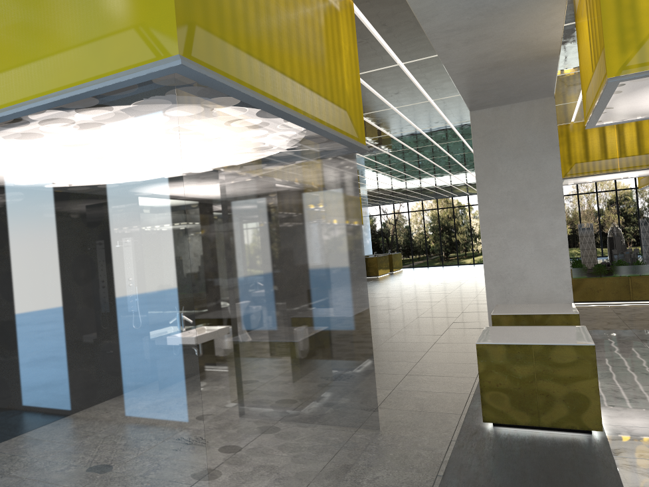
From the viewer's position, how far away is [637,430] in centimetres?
821

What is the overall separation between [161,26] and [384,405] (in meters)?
7.30

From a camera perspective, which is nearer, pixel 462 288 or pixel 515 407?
pixel 515 407

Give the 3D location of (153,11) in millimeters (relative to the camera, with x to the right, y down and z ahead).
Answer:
(-1137, -1579, 3712)

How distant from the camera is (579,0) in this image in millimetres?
9461

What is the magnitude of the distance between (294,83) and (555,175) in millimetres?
9346

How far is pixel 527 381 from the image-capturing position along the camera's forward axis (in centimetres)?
807

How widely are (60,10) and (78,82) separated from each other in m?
0.58

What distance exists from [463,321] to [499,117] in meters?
6.94

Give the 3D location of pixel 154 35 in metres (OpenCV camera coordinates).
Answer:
(-1.13, -1.42, 3.72)

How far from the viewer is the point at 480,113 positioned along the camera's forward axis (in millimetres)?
14043

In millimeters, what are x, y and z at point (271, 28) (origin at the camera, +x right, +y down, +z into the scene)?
(-489, -1979, 5280)

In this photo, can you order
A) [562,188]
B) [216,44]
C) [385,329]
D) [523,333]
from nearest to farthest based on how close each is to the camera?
[216,44] → [523,333] → [562,188] → [385,329]

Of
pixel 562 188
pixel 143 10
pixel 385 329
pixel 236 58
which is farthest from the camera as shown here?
pixel 385 329

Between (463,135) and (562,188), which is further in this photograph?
(463,135)

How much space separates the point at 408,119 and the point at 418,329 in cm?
596

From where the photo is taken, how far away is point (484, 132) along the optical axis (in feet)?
46.0

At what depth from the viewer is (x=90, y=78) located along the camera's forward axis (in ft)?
12.8

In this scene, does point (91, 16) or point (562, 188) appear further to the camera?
point (562, 188)

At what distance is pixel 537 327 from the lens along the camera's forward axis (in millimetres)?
9352

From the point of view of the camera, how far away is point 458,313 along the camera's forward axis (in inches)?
810

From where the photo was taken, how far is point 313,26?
6.48 m

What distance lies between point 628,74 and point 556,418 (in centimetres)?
411
